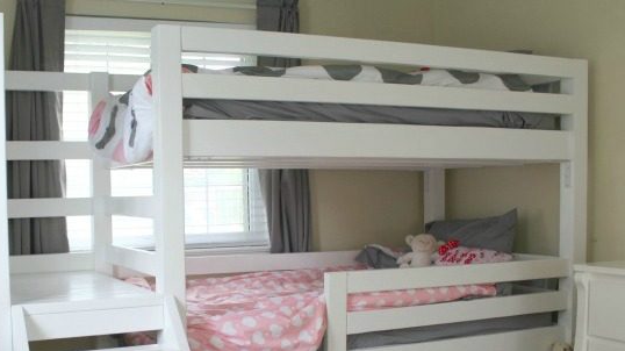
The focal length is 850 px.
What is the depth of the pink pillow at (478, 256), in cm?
349.6
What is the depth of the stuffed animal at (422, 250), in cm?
358.2
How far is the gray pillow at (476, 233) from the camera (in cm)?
363.3
